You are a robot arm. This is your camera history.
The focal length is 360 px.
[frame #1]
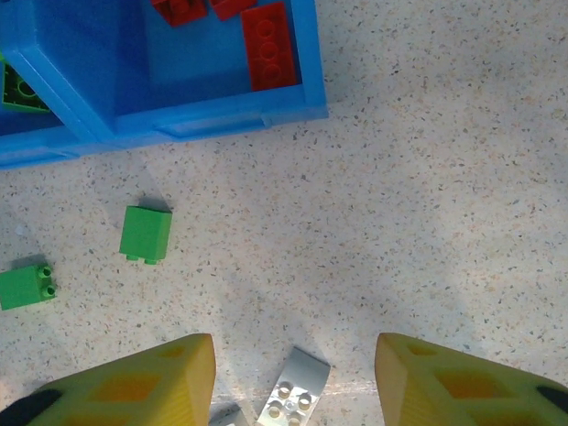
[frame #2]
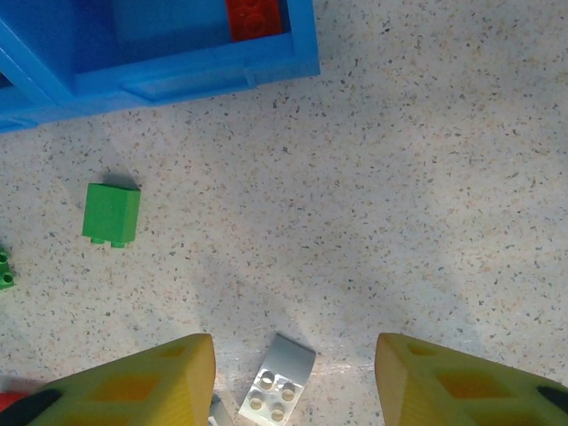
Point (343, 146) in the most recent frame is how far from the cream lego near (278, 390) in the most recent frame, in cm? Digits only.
16.8
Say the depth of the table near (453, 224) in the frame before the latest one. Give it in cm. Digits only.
25.4
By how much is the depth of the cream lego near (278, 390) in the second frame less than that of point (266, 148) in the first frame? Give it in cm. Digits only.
4.4
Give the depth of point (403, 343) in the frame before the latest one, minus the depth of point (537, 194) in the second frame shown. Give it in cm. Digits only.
-14.6
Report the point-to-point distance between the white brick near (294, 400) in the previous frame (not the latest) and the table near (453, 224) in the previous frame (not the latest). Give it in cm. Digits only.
16.9
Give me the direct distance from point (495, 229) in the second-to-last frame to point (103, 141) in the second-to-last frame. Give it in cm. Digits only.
27.9
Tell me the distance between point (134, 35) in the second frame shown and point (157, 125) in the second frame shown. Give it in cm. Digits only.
6.4
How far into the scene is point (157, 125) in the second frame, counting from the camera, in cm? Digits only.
25.9
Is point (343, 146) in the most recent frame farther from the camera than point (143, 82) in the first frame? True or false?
False.
